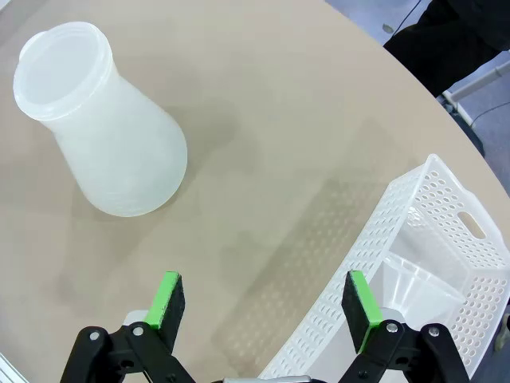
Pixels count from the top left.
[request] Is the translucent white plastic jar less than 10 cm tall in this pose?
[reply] Nope
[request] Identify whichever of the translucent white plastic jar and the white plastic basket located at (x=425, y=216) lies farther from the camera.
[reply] The white plastic basket is further away.
